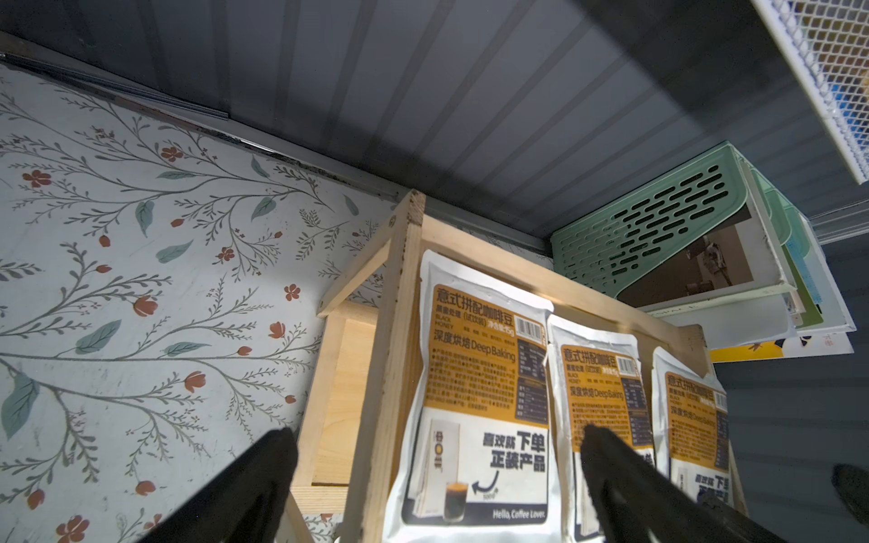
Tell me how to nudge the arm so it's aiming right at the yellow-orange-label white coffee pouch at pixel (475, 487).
Adjust 1.8 centimeters right and 4.9 centimeters down.
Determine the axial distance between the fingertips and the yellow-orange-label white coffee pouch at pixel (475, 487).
1.6 centimeters or so.
